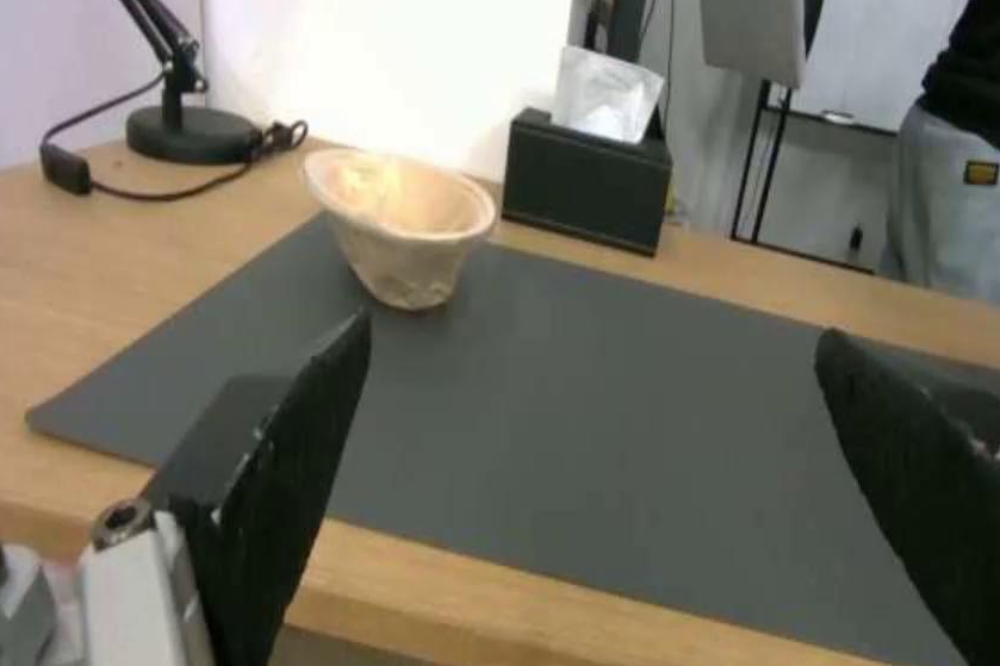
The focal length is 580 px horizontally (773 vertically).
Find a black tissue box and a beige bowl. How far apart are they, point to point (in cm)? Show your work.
Black tissue box: pixel (577, 184), depth ~ 70.9 cm
Beige bowl: pixel (415, 247), depth ~ 42.6 cm
Gap in the image plane ~ 16.5 cm
Depth gap = 70.9 - 42.6 = 28.3 cm
Straight-line distance = sqrt(gap in the image plane**2 + depth gap**2) = sqrt(16.5**2 + 28.3**2) = 32.8 cm
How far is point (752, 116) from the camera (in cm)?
293.2
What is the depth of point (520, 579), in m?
0.291
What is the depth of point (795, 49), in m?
1.711
